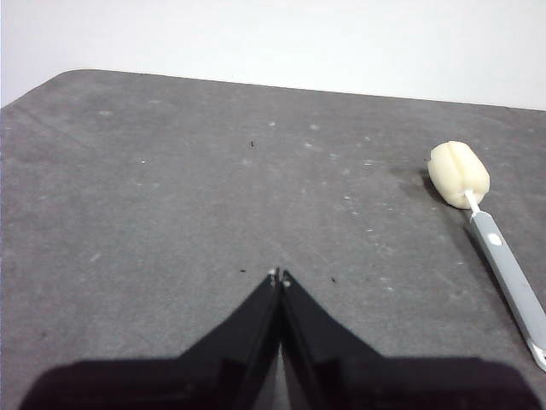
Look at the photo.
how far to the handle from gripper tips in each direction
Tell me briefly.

Looks like 18.1 cm right, 10.0 cm down and 12.4 cm forward.

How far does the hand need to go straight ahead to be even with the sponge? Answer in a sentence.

It's 28.2 cm.

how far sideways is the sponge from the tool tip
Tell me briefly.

Maybe 18.8 cm right.

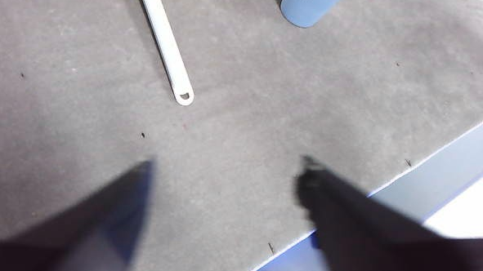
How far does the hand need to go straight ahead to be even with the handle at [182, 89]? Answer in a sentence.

It's 25.0 cm.

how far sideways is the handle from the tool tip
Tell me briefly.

Maybe 4.7 cm left.

